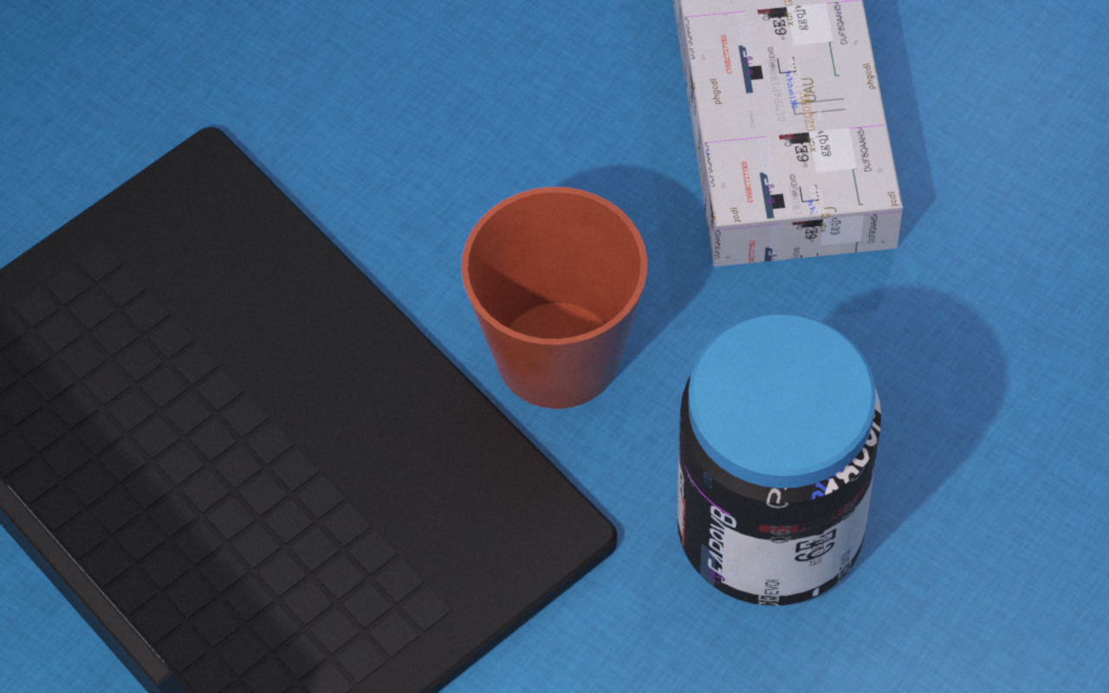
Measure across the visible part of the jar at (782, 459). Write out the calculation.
Physical span ≈ 8.5 cm
Endpoints: (678, 456), (875, 462)
Span in the image = sqrt((875 - 678)^2 + (462 - 456)^2) = 197 px
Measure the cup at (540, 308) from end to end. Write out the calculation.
Physical span ≈ 10.2 cm
Endpoints: (514, 393), (578, 189)
Span in the image = sqrt((578 - 514)^2 + (393 - 189)^2) = 214 px
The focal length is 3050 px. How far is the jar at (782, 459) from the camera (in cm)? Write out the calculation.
Depth = focal length * physical span / span in the image = 3050 * 8.5 / 197 = 131.6 cm
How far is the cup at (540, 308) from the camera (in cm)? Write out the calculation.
Depth = focal length * physical span / span in the image = 3050 * 10.2 / 214 = 145.4 cm
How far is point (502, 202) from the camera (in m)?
1.404
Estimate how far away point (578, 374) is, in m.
1.404
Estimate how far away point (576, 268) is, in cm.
144.5
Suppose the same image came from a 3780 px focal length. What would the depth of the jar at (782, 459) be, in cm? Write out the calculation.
Depth = focal length * physical span / span in the image = 3780 * 8.5 / 197 = 163.1 cm
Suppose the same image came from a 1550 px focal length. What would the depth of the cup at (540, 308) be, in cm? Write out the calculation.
Depth = focal length * physical span / span in the image = 1550 * 10.2 / 214 = 73.9 cm
